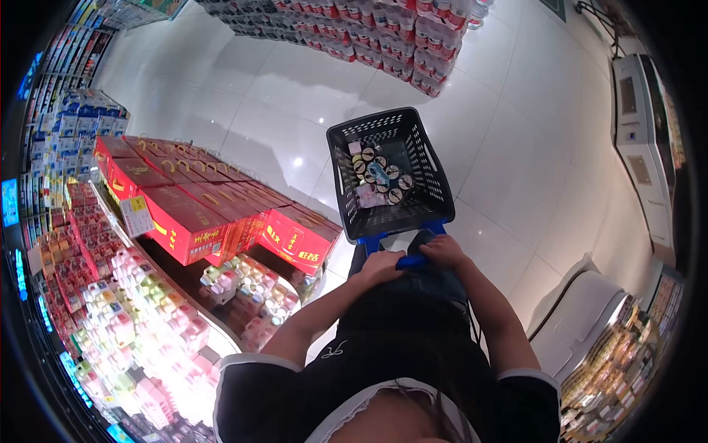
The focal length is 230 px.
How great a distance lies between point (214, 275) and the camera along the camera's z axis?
767 millimetres

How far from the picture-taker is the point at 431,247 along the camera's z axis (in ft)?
1.649

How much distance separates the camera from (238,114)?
137.7 cm

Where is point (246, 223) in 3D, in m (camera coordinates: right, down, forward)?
(-0.398, 0.018, 0.874)

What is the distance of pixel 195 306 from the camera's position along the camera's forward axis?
59.8 centimetres

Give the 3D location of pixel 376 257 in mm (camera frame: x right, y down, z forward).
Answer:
(78, 90, 532)

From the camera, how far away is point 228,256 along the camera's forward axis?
2.703 ft

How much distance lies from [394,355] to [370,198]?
2.460 feet

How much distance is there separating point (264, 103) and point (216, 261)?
1150 millimetres

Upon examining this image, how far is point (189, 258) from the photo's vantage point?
563 millimetres

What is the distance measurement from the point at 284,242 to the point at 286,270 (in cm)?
37.0

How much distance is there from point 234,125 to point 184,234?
1248mm

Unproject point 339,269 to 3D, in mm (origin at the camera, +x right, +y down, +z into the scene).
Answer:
(-26, 318, 1446)

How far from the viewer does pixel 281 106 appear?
1430mm

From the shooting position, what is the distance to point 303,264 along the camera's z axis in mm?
1083

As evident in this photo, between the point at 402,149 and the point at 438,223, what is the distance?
0.629 meters

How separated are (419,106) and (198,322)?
4.814ft

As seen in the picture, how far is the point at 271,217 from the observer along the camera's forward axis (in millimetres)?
1063
